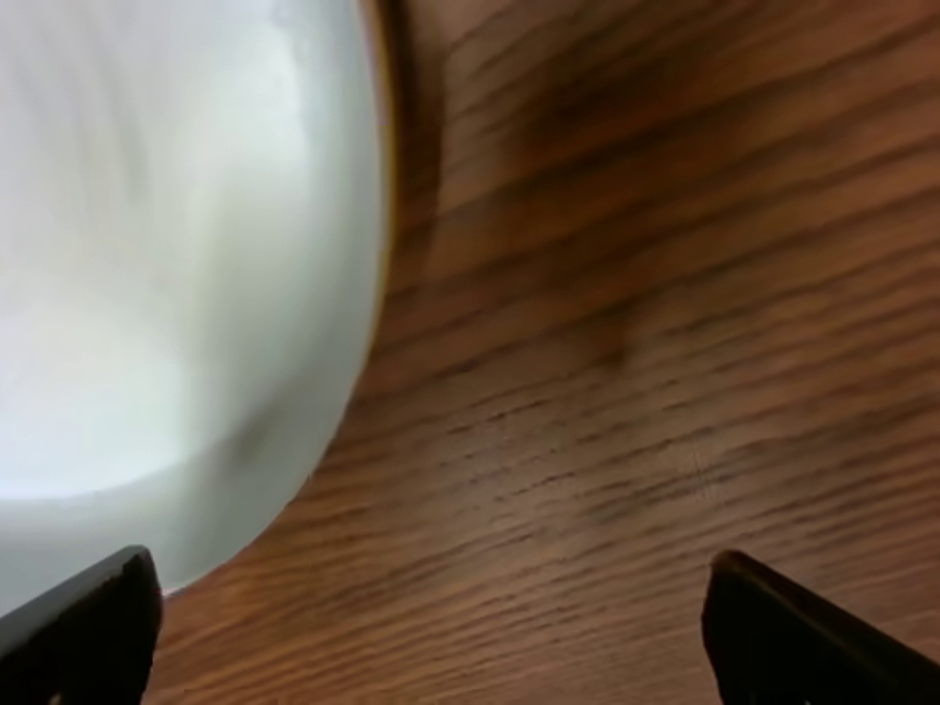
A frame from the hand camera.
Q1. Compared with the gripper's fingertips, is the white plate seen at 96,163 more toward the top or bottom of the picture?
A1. top

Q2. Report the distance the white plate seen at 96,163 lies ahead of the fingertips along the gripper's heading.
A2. about 3.6 cm

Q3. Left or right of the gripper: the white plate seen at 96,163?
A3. left

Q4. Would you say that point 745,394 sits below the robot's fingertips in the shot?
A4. no

